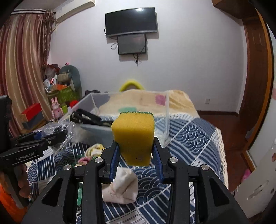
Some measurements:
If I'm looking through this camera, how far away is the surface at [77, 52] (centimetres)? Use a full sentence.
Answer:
Seen from the camera, the surface at [77, 52] lies at a depth of 140.2 cm.
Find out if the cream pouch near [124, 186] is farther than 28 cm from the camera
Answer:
no
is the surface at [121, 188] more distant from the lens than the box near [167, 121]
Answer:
no
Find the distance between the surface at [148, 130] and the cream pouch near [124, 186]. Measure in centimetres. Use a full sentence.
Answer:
The distance from the surface at [148, 130] to the cream pouch near [124, 186] is 10.8 cm.
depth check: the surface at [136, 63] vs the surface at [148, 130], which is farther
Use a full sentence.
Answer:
Between the surface at [136, 63] and the surface at [148, 130], the object deeper in the scene is the surface at [136, 63].
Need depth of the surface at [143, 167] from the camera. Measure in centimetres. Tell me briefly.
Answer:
The depth of the surface at [143, 167] is 18.9 cm.
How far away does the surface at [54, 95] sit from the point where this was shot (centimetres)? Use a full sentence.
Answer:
The surface at [54, 95] appears at a camera distance of 129.6 cm.
